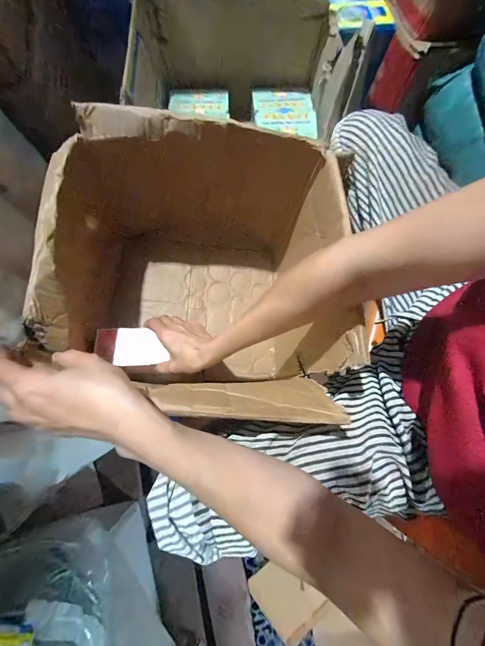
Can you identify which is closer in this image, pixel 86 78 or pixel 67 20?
pixel 67 20

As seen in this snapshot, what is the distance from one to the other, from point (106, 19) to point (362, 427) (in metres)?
0.848

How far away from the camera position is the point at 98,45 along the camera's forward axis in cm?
55.8

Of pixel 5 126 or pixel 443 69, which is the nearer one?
pixel 5 126

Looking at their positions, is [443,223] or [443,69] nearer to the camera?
[443,223]

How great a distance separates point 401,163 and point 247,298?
0.343m

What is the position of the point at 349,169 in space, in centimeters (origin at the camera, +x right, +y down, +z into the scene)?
(18.1, -25.9, 46.5)

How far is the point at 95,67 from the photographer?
22.91 inches

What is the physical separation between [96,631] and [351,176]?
0.770 meters

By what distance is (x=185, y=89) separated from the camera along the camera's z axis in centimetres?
64.0

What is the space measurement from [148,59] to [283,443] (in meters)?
0.789

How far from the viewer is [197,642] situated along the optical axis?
0.632 metres

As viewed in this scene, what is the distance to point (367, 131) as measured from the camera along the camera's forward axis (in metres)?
0.440

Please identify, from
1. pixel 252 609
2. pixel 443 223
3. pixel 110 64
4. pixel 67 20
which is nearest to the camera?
pixel 443 223

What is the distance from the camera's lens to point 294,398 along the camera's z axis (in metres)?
0.320

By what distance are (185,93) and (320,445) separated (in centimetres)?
78.1

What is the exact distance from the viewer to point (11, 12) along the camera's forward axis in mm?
493

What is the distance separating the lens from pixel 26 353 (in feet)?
0.941

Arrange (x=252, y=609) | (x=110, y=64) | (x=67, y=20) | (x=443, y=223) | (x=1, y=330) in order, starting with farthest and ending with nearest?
1. (x=252, y=609)
2. (x=110, y=64)
3. (x=67, y=20)
4. (x=1, y=330)
5. (x=443, y=223)

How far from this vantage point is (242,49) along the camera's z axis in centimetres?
59.1

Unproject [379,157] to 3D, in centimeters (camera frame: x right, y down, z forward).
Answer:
(21.5, -26.0, 43.2)

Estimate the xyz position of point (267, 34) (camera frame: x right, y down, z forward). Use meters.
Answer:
(0.052, -0.595, 0.567)

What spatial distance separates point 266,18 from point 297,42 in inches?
2.95
